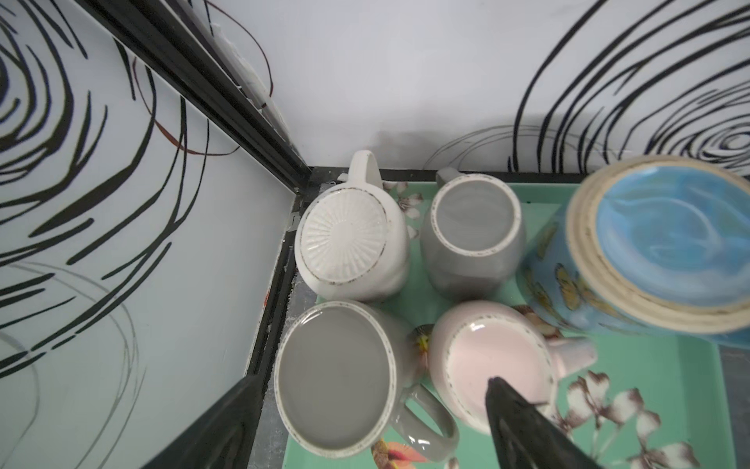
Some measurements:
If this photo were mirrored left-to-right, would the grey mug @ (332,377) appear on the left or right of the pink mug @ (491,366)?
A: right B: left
A

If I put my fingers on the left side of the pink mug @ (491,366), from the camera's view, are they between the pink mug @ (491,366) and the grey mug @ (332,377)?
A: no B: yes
B

